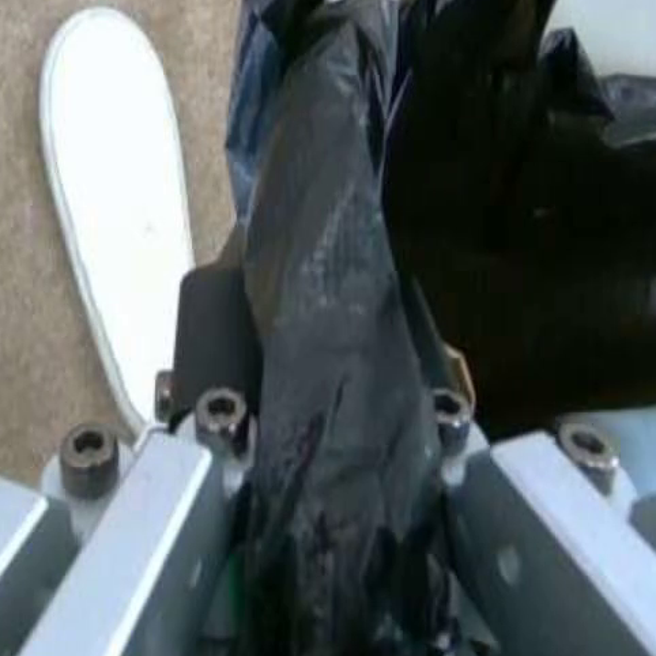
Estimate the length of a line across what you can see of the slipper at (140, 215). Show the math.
True span ≈ 9.6 cm
Opposite edges: (60, 228), (187, 209)
Apparent span = √((187 − 60)² + (228 − 209)²) = 128 px
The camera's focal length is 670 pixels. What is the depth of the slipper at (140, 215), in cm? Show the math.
Distance = focal length × true span / apparent span = 670 × 9.6 / 128 = 50.2 cm
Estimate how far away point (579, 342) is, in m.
0.20
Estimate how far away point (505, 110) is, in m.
0.17
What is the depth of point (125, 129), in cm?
50.4
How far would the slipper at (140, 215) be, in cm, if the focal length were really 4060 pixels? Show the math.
Distance = focal length × true span / apparent span = 4060 × 9.6 / 128 = 304.5 cm
